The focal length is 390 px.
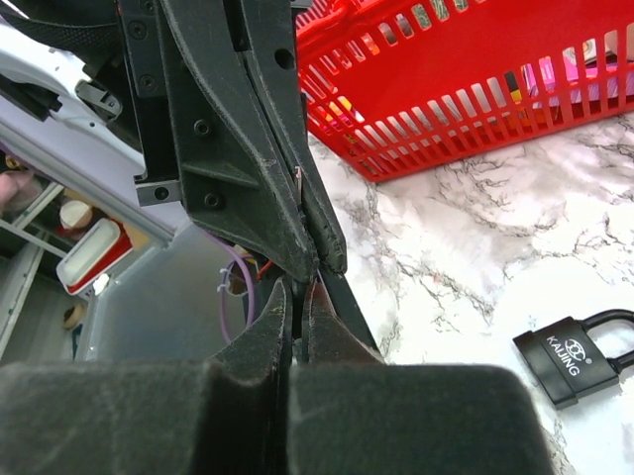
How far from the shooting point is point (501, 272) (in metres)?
0.375

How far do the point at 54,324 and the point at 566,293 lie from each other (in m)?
3.012

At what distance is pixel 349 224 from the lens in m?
0.543

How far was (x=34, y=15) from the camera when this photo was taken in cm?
18.5

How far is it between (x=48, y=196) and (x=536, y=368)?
248.7 cm

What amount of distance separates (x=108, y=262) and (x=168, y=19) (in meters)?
2.053

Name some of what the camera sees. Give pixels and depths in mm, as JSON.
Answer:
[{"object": "black padlock", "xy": [570, 357], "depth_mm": 282}, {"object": "key", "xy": [298, 182], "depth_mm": 122}, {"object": "red basket", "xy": [446, 110], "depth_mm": 406}]

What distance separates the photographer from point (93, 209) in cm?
225.4

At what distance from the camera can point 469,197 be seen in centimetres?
44.6

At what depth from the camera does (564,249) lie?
13.84 inches

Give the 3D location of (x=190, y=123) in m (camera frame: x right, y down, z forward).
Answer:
(-0.051, -0.046, 0.152)

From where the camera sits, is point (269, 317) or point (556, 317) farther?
point (556, 317)

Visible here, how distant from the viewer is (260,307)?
55.1 centimetres

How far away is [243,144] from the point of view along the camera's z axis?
12.4 centimetres

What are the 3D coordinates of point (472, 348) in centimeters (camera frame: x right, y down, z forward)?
(13.9, 10.0, 35.3)

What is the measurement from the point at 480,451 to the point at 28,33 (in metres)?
0.263

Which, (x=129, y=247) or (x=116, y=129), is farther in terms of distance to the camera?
(x=129, y=247)

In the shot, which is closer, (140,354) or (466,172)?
(466,172)
